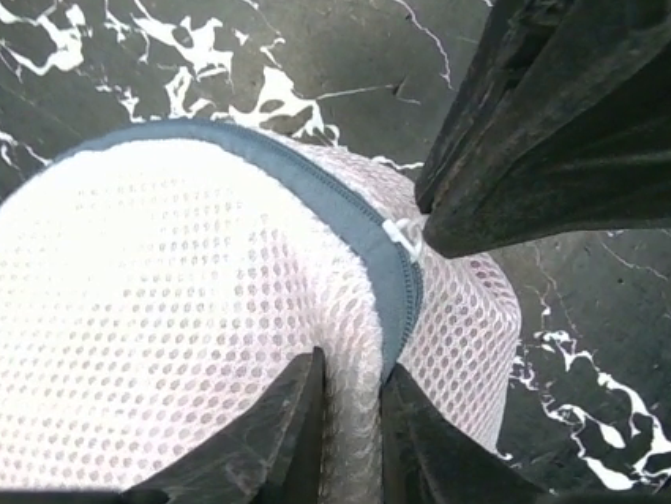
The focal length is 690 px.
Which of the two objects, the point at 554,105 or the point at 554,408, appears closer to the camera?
the point at 554,105

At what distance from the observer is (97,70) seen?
0.27 m

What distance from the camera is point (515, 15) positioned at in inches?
4.19

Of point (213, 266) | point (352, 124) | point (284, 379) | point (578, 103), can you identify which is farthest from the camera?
point (352, 124)

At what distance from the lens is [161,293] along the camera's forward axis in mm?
168

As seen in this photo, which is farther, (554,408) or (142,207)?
(554,408)

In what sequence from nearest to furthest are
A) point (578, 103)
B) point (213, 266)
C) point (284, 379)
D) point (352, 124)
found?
1. point (578, 103)
2. point (284, 379)
3. point (213, 266)
4. point (352, 124)

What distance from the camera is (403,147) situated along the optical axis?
0.916 feet

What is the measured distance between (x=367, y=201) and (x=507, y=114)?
0.151ft

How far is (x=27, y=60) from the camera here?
0.27 metres

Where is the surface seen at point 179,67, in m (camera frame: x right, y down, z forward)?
(-0.061, -0.072, 0.273)

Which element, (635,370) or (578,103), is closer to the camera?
(578,103)

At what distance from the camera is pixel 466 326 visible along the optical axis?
17.2cm

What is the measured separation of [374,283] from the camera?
0.14 metres

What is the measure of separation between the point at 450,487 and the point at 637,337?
246 mm

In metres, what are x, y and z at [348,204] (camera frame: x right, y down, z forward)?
(0.003, -0.010, 0.148)

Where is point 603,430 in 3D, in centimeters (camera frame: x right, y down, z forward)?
(12.0, 7.9, 29.5)

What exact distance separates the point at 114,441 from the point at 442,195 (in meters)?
0.10

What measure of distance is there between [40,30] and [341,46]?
11.6cm

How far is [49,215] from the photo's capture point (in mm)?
185

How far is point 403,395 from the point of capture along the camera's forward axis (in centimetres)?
11.5

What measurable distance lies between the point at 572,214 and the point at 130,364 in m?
0.11

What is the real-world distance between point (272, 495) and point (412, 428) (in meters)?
0.03
